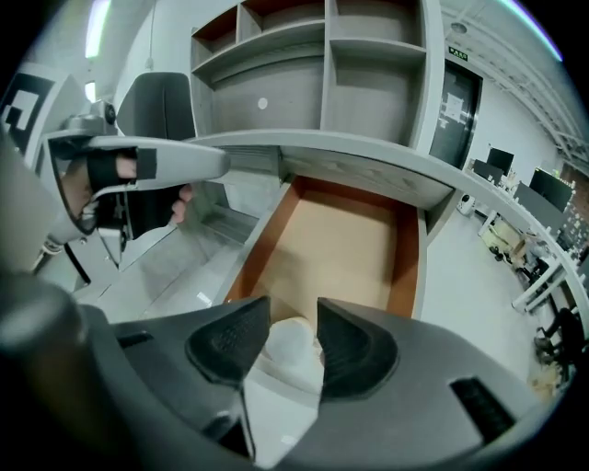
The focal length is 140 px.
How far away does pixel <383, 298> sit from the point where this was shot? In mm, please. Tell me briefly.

About 152 mm from the camera.

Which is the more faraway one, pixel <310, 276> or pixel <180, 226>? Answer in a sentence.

Pixel <180, 226> lies farther out.

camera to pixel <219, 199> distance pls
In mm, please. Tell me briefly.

Somewhere near 771 mm.

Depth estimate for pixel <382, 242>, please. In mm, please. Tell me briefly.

Roughly 188 mm.

